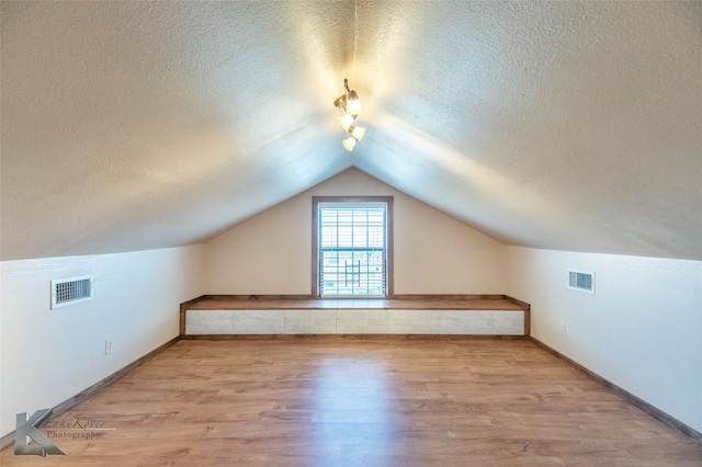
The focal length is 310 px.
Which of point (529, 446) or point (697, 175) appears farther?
point (529, 446)

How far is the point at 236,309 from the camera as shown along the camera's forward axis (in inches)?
165

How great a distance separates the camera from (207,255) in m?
4.72

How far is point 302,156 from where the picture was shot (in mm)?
3053

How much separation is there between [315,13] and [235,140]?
3.51ft

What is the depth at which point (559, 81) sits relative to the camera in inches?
48.7

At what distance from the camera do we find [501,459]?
75.6 inches

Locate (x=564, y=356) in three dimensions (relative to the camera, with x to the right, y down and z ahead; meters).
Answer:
(2.32, 1.34, 3.42)

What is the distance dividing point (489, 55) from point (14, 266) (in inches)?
117

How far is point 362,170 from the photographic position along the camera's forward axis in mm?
4629

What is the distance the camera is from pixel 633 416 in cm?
239

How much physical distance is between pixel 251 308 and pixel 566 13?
4137 mm

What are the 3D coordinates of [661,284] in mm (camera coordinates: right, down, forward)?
(2334, 383, 2363)

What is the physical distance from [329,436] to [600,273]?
281 centimetres

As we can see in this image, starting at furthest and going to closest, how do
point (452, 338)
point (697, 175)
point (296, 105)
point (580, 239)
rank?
point (452, 338), point (580, 239), point (296, 105), point (697, 175)

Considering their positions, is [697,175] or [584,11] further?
[697,175]

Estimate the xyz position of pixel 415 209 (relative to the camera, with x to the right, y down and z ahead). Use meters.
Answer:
(0.96, -0.35, 4.72)

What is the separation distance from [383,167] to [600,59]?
2793 mm

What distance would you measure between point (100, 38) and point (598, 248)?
11.9ft

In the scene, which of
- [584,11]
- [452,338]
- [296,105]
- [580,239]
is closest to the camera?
[584,11]

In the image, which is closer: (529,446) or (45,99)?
(45,99)

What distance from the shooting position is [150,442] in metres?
2.08

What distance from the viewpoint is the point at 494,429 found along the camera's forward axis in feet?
7.27
